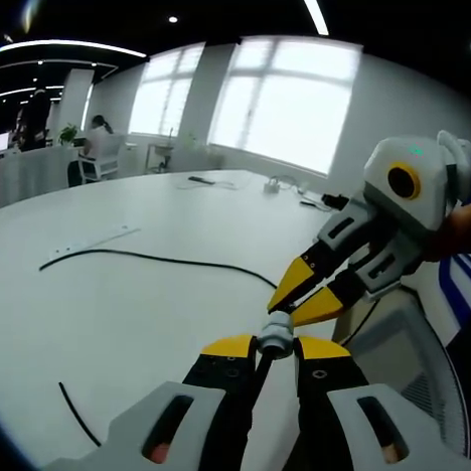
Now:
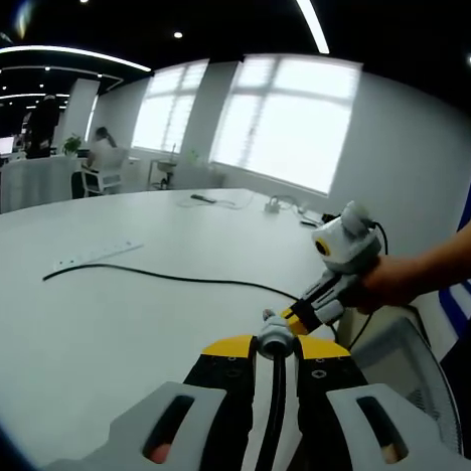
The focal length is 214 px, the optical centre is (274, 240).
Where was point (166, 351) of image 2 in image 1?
[165, 337]
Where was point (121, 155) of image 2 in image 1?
[118, 141]
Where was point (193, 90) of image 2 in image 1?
[190, 73]
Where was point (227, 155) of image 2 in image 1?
[226, 137]
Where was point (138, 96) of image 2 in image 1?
[134, 82]
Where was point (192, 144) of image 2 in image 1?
[190, 127]
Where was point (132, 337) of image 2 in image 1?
[130, 323]
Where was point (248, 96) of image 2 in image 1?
[245, 77]
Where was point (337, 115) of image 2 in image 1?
[337, 96]
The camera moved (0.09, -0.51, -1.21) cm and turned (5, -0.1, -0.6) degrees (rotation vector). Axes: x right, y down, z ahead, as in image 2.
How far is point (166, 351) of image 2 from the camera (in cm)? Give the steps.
Same point in image 1: (165, 337)
Lens distortion: too large to triangulate
Depth: about 27.5 cm
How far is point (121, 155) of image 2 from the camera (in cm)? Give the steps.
Same point in image 1: (118, 141)
Lens distortion: too large to triangulate
Depth: about 217.7 cm
